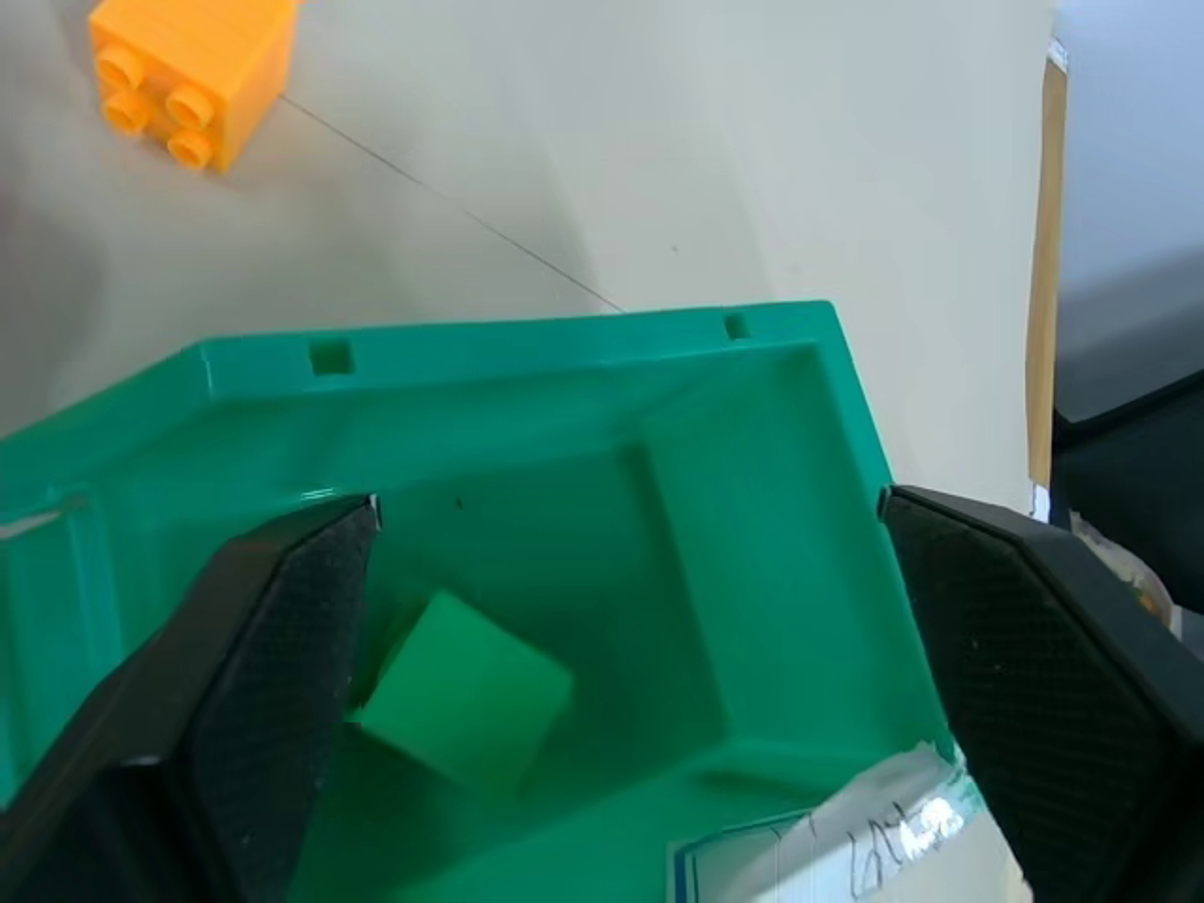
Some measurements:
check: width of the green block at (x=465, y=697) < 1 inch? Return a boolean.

false

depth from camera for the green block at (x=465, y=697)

about 159 millimeters

